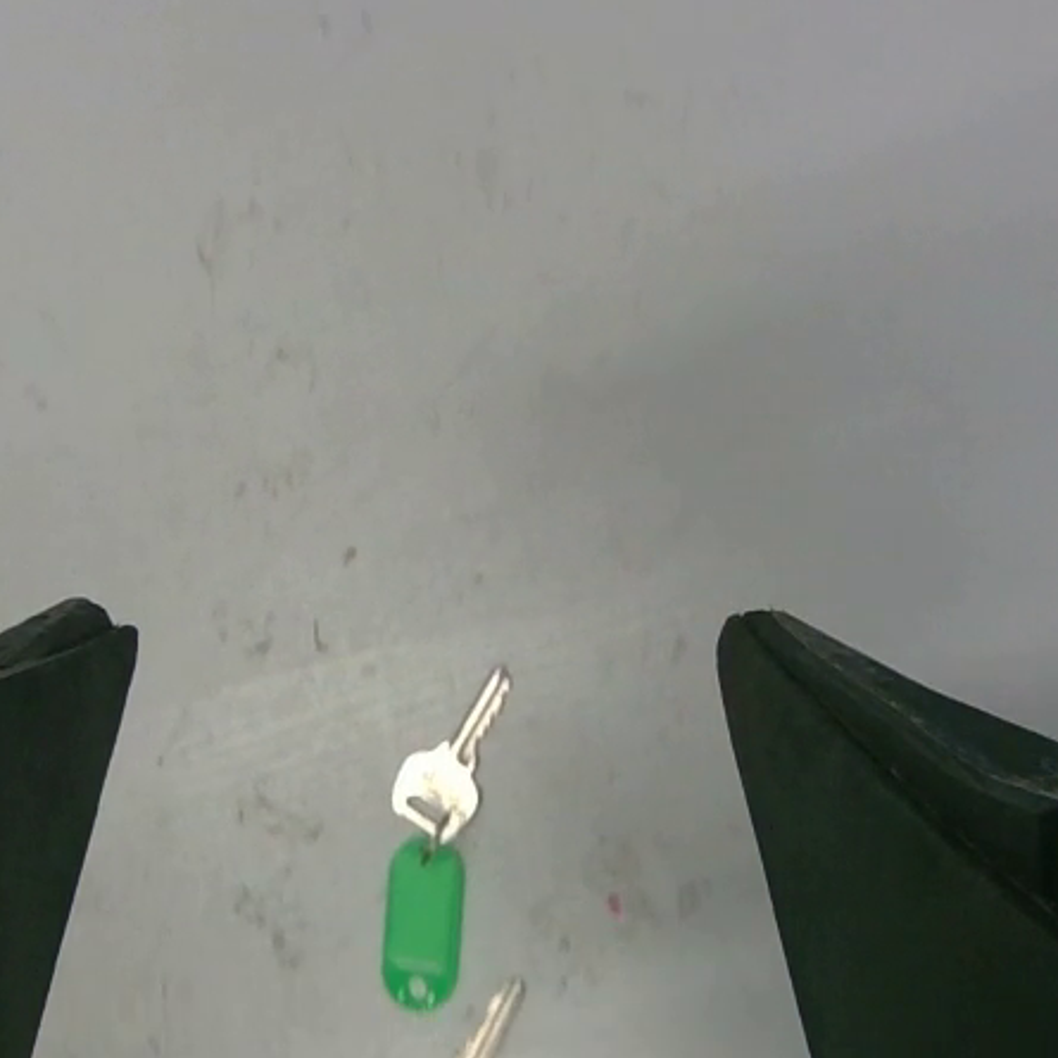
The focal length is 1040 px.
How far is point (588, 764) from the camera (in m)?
0.304
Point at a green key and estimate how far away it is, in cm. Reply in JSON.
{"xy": [429, 876], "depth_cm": 30.6}
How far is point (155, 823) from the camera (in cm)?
33.1
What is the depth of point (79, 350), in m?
0.376
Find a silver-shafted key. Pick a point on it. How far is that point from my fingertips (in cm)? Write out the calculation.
Where the fingertips would meet: at (418, 615), depth ≈ 14.9 cm
Silver-shafted key: at (436, 797), depth ≈ 31.1 cm
Ahead = object depth - fingertip depth = 31.1 - 14.9 = 16.2 cm
Right of the fingertips ≈ 0.2 cm
Down from the fingertips ≈ 7.5 cm
Straight-line distance = √(ahead² + right² + down²) = √(16.2² + 0.2² + 7.5²) = 17.9 cm
